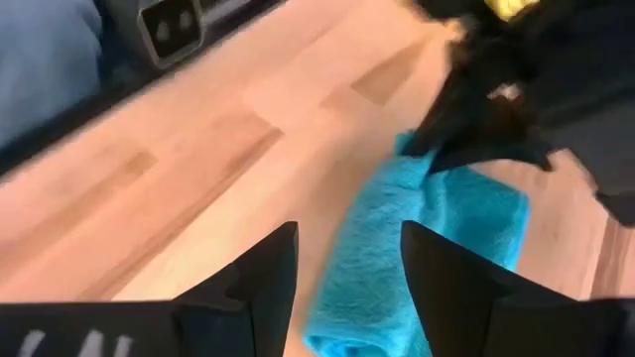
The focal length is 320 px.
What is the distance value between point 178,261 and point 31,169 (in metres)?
0.104

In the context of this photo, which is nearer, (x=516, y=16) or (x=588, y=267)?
(x=516, y=16)

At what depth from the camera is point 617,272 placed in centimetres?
21.5

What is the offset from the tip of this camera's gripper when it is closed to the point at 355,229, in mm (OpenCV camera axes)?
(10, 9, 70)

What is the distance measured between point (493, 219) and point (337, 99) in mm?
138

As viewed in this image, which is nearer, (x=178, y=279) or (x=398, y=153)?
(x=178, y=279)

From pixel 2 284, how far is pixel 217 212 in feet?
0.345

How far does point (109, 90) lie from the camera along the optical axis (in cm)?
21.8

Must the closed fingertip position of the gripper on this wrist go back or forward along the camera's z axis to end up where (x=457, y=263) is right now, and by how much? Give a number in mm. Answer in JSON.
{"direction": "back", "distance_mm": 37}

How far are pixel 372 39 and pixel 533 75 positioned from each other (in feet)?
0.566

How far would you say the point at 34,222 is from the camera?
0.561 ft

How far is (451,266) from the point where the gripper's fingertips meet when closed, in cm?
4.2

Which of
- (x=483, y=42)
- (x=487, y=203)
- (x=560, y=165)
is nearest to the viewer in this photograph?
(x=483, y=42)

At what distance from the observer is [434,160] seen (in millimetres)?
202

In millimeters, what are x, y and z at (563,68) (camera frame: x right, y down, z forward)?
(105, -48, 137)

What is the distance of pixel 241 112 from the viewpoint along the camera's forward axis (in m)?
0.228

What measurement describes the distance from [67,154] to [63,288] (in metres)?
0.081

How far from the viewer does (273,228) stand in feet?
0.628

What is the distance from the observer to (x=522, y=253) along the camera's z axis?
21.0cm

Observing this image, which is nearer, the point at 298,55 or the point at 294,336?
the point at 294,336

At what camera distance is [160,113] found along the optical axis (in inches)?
8.53

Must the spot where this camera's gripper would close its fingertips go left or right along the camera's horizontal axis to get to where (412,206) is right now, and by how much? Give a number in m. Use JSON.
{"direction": "right", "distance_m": 0.043}

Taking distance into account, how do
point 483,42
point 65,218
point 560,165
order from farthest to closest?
1. point 560,165
2. point 65,218
3. point 483,42

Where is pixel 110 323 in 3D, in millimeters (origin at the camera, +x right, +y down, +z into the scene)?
(-23, 16, 35)

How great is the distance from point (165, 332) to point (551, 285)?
9.44 inches

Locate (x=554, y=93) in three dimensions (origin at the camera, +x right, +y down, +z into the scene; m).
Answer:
(0.104, -0.038, 0.142)

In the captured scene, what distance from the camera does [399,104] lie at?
0.257 meters
